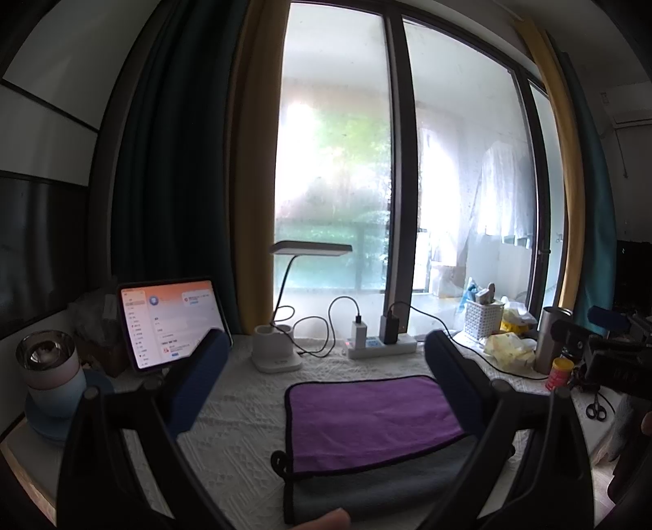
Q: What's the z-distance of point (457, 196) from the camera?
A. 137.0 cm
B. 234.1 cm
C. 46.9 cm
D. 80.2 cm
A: D
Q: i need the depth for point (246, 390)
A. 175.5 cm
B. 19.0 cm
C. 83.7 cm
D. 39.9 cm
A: D
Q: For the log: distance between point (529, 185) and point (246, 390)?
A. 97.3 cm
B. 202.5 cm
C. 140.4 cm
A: C
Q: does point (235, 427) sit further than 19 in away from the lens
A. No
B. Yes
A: A
